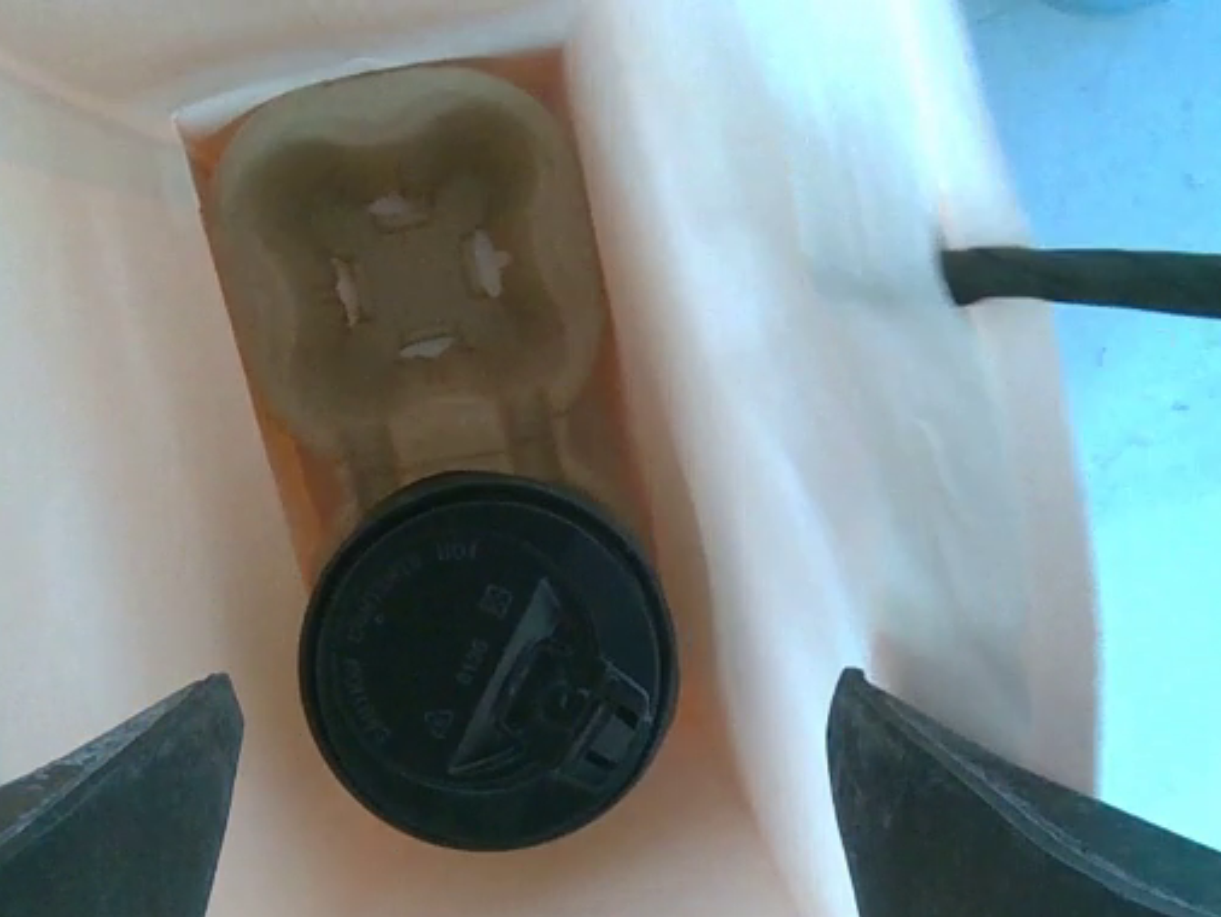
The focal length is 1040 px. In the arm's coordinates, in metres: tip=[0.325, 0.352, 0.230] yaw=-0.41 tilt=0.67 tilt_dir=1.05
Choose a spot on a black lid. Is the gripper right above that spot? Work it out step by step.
Black lid: pixel (486, 640)
Going straight down, the gripper lands at: (499, 563)
Gap right in the image ≈ -0.003 m
Gap up in the image ≈ -0.018 m
Image right, in the arm's axes = (cos(yaw), sin(yaw)) = (cos(-0.41), sin(-0.41)) = (0.917, -0.399)
Image up, in the arm's axes = (-sin(yaw), cos(yaw)) = (0.399, 0.917)
Move = gap right * image right + gap up * image up = -0.003 * (0.917, -0.399) + (-0.018) * (0.399, 0.917) = (-0.010, -0.015) m
Target = tip + move = (0.325, 0.352) + (-0.010, -0.015) = (0.315, 0.337) m
Length of the move = sqrt((-0.010)^2 + (-0.015)^2) = 0.018 m
Lined up (within 0.02 m)? 0.018 < 0.02, so yes
